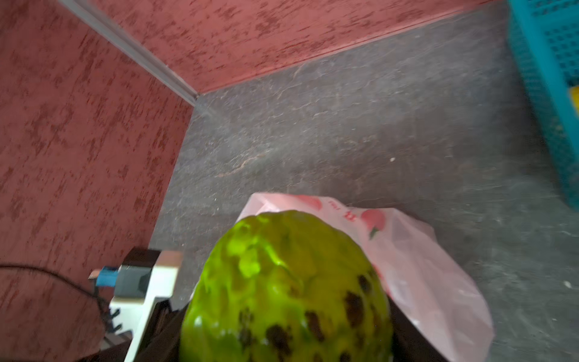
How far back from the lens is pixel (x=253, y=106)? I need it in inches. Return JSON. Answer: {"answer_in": 23.5}
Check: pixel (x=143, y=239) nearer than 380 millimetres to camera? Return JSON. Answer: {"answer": false}
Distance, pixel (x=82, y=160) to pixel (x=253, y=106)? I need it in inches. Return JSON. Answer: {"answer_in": 18.6}
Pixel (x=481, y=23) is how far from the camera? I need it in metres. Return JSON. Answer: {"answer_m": 0.363}
